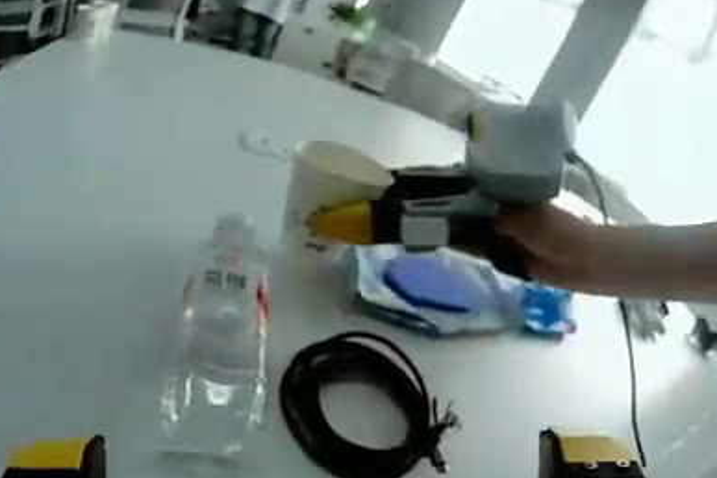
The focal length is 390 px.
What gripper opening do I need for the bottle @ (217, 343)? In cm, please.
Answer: 4.5 cm
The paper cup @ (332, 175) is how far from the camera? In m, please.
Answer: 0.264 m
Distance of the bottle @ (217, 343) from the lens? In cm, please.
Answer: 19.3 cm
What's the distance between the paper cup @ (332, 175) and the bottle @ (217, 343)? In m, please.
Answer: 0.139 m
